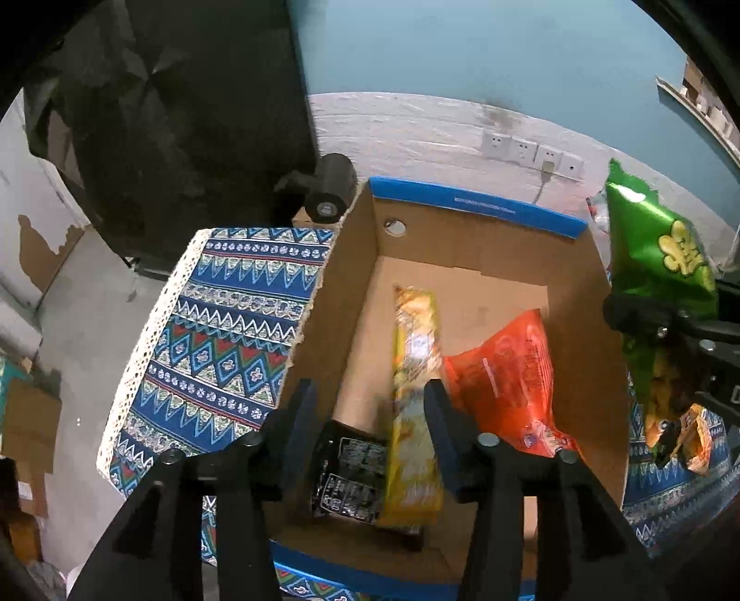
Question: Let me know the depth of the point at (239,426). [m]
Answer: 0.254 meters

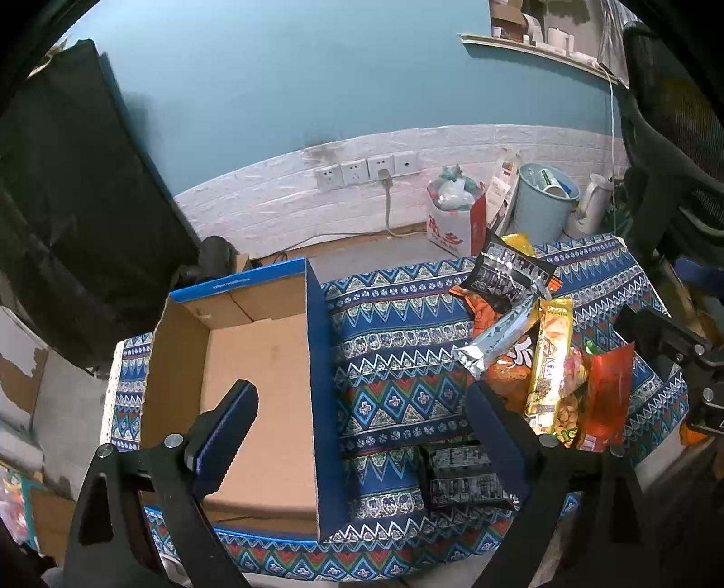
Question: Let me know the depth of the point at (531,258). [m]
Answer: 0.302 meters

